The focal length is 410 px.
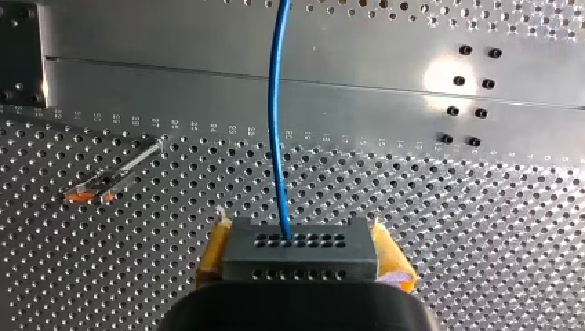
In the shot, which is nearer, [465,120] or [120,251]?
[465,120]

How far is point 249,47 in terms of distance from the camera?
412mm

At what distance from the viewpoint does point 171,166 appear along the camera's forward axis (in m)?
0.451

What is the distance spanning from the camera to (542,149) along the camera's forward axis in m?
0.447

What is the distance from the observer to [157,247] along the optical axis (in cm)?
48.1

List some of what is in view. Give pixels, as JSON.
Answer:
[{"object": "dark perforated connector", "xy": [300, 265]}, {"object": "blue cable", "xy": [276, 124]}]

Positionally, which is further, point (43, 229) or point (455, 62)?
point (43, 229)

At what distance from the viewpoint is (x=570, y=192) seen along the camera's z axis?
0.462 meters

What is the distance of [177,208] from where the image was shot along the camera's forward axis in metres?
0.463

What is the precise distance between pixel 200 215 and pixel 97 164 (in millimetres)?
122

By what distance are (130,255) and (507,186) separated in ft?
1.416

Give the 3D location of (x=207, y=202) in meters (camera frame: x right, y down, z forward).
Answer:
(-0.096, 0.028, 0.462)

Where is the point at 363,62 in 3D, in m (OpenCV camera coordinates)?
(0.070, -0.115, 0.417)

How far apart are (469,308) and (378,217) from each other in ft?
0.549

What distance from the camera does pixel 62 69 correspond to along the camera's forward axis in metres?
0.417

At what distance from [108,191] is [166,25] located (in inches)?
7.12

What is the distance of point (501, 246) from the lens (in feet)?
1.579

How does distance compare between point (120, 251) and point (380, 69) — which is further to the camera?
point (120, 251)
